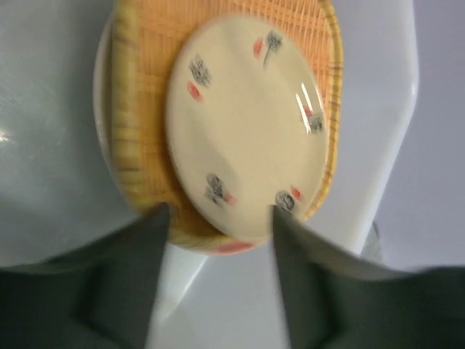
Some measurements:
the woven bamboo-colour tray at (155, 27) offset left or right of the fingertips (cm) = 3.2 to the left
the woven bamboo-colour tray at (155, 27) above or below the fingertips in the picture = above
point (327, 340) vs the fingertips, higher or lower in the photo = lower
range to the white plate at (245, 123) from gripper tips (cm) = 6.2
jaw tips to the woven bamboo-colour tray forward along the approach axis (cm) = 6.2
